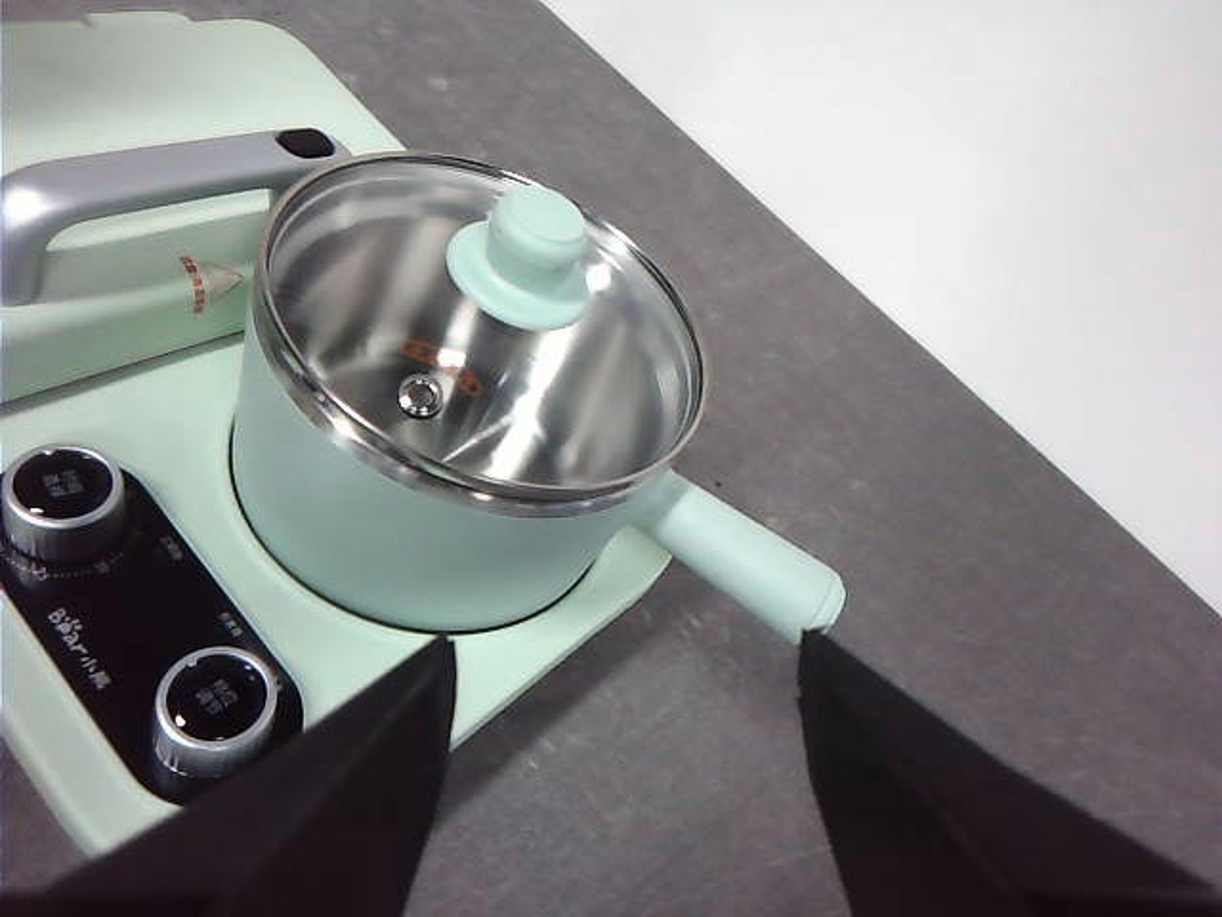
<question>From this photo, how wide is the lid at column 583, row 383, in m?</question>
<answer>0.103 m, roughly.</answer>
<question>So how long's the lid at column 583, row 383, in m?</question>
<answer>0.153 m.</answer>
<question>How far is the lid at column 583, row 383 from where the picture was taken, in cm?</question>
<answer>Its depth is about 32.3 cm.</answer>
